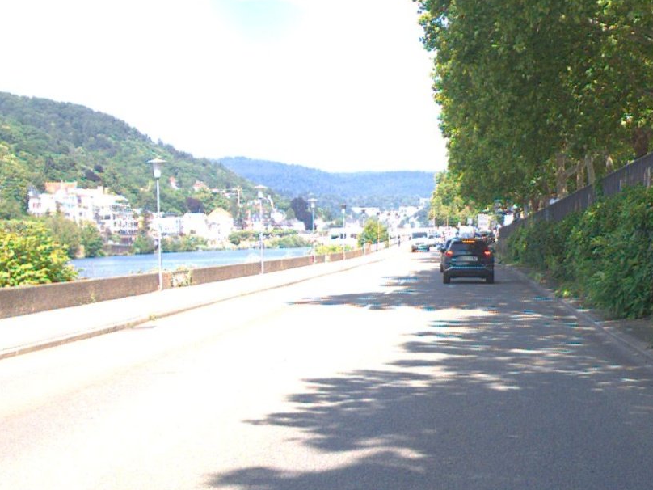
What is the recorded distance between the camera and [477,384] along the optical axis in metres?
12.1

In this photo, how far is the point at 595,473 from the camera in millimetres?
7722

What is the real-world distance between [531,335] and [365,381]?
19.1 ft

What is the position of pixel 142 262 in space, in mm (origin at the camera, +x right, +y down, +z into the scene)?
(-6126, 568, 45163)

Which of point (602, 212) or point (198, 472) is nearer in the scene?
point (198, 472)

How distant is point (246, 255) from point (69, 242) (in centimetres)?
2379

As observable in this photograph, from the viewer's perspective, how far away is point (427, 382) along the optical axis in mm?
12447

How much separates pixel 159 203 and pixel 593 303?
21.5 metres

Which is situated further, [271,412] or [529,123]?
[529,123]

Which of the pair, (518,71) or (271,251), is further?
(271,251)

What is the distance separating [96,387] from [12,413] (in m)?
1.64

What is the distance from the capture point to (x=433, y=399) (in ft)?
36.3

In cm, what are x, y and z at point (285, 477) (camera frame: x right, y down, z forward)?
(-24, 131, 784)

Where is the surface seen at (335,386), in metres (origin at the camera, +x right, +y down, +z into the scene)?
(0.09, 1.24, 12.16)

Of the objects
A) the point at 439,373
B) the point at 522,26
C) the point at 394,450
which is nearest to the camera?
the point at 394,450

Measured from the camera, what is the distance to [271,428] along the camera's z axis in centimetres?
965

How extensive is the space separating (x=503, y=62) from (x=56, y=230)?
12644 millimetres

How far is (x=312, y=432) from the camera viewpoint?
9.38 metres

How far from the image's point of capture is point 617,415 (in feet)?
32.9

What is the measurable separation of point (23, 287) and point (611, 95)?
2124 cm

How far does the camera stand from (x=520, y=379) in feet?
40.7

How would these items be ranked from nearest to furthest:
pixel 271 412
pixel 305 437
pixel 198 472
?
pixel 198 472 → pixel 305 437 → pixel 271 412

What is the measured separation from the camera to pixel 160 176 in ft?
139
